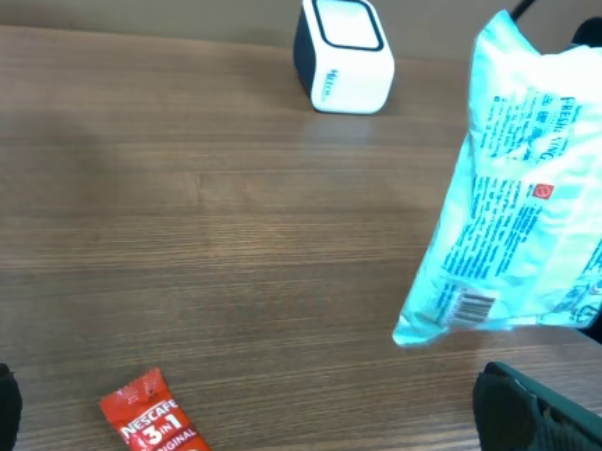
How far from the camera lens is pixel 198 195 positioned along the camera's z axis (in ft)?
1.16

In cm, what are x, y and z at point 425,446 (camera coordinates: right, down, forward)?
(6.6, 11.8, 24.9)

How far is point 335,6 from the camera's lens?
0.50m

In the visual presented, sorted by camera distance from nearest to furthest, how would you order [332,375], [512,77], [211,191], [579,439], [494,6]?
[579,439], [512,77], [332,375], [211,191], [494,6]

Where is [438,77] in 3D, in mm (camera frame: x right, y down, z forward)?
(187, -205, 647)

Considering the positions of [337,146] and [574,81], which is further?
[337,146]

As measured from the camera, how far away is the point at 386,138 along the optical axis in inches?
19.17

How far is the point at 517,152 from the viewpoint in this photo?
0.15 metres

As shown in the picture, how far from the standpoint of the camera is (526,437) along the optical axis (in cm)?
8.3

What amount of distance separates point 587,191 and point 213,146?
312mm

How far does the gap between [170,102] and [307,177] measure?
0.544 ft

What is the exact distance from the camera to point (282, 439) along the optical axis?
0.23 metres

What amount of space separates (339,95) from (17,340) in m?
0.38

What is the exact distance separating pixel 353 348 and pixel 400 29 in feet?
1.69

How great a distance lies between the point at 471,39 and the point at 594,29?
0.43 meters

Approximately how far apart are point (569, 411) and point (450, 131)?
0.49 meters

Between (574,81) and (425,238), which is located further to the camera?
(425,238)

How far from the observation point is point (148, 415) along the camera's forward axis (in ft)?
0.70

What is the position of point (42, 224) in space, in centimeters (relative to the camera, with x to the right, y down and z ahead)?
(-17.9, -0.1, 29.4)

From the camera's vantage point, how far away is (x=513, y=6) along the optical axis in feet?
2.19

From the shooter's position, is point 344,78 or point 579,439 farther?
point 344,78

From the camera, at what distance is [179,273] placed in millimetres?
293

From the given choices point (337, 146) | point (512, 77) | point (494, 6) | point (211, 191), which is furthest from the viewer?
point (494, 6)
